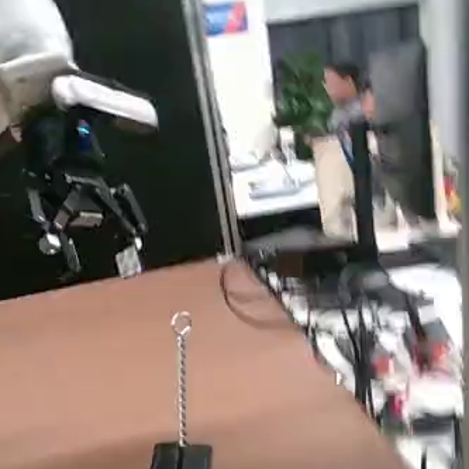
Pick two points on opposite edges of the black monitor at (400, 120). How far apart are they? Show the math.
Physical size ≈ 33.6 cm
Endpoints: (396, 47), (407, 217)
Apparent size = √((407 − 396)² + (217 − 47)²) = 170 px
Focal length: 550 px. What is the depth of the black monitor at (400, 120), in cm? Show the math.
Distance = focal length × physical size ÷ apparent size = 550 × 33.6 ÷ 170 = 108.7 cm
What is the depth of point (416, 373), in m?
0.758
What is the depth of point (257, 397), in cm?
77.3
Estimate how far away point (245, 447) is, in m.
0.665
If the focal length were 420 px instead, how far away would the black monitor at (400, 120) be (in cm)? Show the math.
Distance = focal length × physical size ÷ apparent size = 420 × 33.6 ÷ 170 = 83.0 cm
